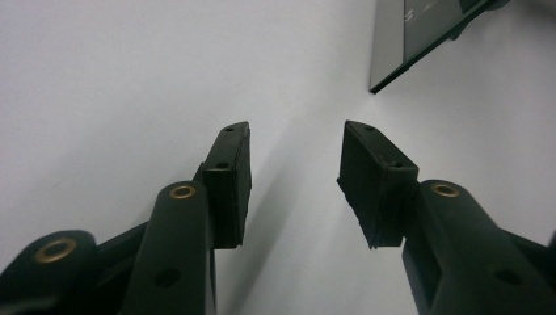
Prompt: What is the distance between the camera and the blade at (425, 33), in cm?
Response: 16.3 cm.

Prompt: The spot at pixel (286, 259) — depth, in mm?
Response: 127 mm.

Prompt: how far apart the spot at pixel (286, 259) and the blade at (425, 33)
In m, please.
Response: 0.147 m.

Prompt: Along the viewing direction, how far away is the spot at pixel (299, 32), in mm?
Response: 201 mm.

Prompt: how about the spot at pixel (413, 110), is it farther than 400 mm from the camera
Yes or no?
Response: No.

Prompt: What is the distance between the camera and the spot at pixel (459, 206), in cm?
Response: 6.8 cm.

